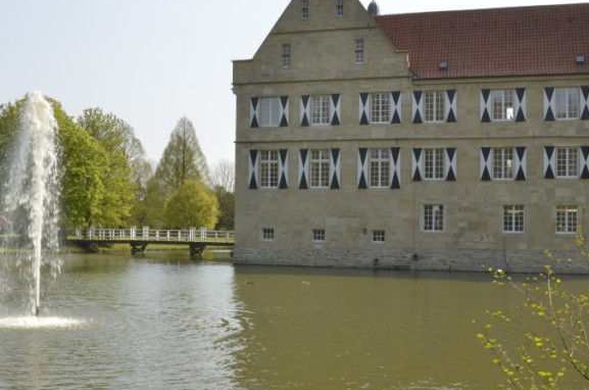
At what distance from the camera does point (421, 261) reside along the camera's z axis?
3567 cm

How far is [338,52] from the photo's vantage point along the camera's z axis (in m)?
36.7

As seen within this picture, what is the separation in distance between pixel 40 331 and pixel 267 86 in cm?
2393

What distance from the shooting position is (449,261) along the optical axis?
35461 millimetres

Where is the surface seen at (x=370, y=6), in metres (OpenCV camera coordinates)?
(4.09, -10.26, 44.01)

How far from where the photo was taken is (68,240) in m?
50.7

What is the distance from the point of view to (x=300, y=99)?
37261 millimetres

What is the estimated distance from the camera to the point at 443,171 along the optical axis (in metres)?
35.6

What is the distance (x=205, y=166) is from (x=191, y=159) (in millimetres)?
1699

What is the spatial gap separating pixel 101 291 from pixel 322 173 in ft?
50.8

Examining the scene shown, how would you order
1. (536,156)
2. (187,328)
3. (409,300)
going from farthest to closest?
(536,156) > (409,300) > (187,328)

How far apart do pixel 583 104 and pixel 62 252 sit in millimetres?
30448

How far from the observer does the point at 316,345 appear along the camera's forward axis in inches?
575

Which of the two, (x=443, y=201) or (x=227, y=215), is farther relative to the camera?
(x=227, y=215)

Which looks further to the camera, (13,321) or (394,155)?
(394,155)

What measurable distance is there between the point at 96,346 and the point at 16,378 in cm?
285

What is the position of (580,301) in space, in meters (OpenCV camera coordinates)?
(1.85, 0.69, 5.29)

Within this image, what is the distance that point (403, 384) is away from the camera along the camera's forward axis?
37.4 feet

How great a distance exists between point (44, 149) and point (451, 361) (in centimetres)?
1230

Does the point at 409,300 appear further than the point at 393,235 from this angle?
No

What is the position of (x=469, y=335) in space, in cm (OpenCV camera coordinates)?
(347, 280, 1614)

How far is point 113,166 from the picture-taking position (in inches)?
2235

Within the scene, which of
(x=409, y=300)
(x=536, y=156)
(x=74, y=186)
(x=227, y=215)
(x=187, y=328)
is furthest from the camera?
(x=227, y=215)
